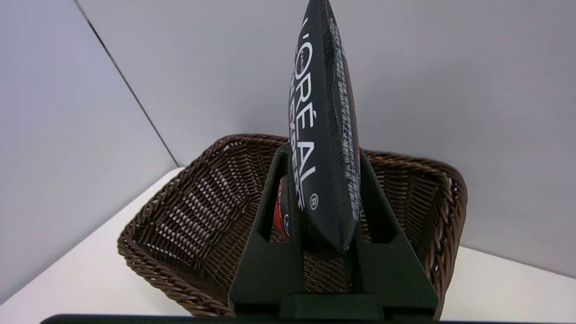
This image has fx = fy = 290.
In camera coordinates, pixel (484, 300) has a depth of 11.0 in.
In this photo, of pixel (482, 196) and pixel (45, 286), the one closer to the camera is pixel (482, 196).
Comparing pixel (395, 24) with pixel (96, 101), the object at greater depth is pixel (96, 101).
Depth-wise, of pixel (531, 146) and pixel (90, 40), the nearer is pixel (531, 146).
